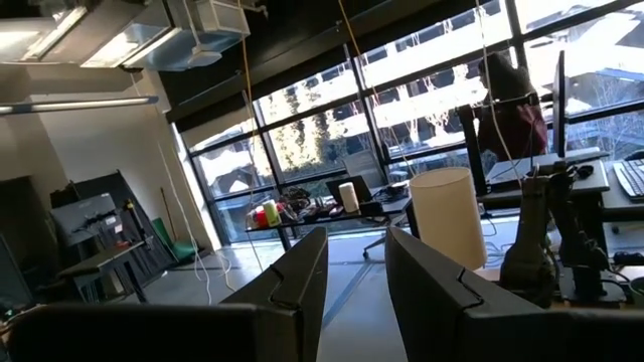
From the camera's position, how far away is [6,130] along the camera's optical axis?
3922mm

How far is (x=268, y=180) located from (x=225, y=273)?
1.385 m

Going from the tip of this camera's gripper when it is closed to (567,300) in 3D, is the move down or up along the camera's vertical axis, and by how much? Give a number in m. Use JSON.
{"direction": "down", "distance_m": 0.282}

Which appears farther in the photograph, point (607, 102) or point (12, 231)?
point (12, 231)

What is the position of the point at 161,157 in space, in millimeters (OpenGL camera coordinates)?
(-2586, 427, -5126)

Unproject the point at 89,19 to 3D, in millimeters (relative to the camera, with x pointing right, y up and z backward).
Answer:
(-1833, 1281, -2503)

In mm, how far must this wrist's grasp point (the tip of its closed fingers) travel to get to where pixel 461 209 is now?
748

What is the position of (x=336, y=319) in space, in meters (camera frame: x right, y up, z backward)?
(0.092, -1.073, -2.583)

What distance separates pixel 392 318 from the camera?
2.382 metres

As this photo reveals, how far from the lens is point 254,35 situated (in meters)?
3.970

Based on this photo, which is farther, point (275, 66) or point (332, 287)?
point (275, 66)

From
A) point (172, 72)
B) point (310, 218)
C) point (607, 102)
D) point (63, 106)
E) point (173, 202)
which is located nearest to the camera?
point (310, 218)

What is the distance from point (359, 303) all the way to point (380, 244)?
1043mm

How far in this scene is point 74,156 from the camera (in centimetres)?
416.6

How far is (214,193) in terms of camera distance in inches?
207.17

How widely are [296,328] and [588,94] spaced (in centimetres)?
377.7

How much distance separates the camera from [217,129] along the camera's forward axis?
4.834 metres

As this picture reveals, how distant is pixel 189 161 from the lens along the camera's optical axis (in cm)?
525.1

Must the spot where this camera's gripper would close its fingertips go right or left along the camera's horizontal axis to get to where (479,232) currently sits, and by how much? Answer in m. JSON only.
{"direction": "right", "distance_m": 0.379}

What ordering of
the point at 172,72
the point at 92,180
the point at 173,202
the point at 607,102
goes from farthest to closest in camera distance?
the point at 173,202 → the point at 172,72 → the point at 92,180 → the point at 607,102

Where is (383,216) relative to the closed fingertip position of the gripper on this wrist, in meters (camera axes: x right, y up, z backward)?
(0.405, -0.210, -2.195)

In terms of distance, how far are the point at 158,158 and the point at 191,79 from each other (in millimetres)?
1367

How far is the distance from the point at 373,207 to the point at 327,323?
992 millimetres

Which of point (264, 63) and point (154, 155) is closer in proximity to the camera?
point (264, 63)

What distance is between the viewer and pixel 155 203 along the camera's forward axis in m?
5.049

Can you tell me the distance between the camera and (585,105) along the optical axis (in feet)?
9.564

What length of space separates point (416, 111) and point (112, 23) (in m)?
2.904
